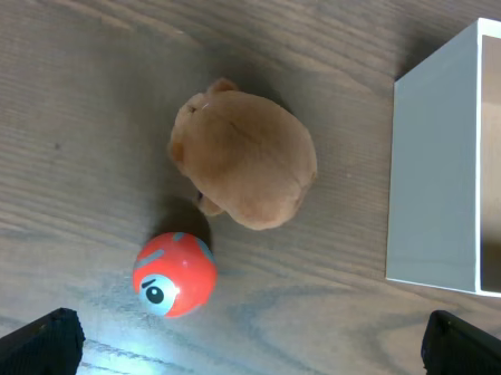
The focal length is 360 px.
Give the horizontal offset in the image from the fingertips to the eye. [centimeters] 5.6 to the left
Which is nearer to the fingers' tips: the orange ball or the box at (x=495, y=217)? orange ball
Robot self-check: advance 20 centimeters in gripper direction; still short of the brown plush toy? Return a boolean. False
Sideways and up-down adjustment to point the claw at the brown plush toy, in centimeters? 0.4 to the left; 0.1 up
